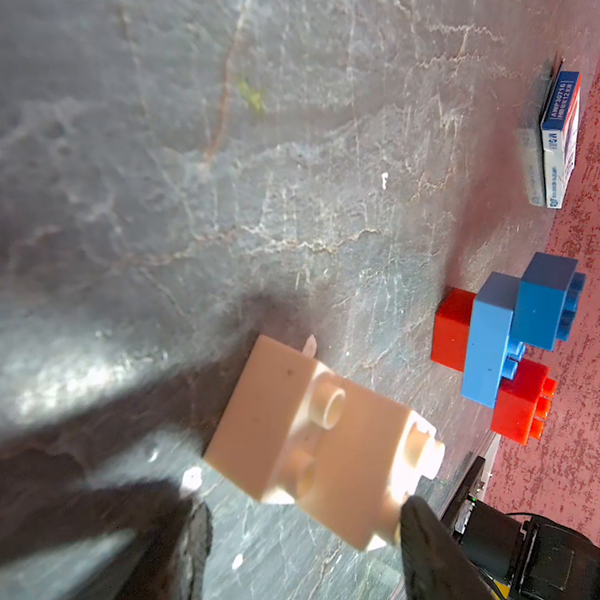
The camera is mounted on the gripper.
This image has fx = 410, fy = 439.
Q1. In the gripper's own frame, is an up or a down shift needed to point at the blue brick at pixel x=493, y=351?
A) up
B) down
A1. B

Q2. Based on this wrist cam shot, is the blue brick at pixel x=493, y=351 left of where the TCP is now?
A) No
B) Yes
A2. A

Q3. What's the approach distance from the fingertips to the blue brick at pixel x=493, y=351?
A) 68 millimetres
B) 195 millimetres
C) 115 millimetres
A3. C

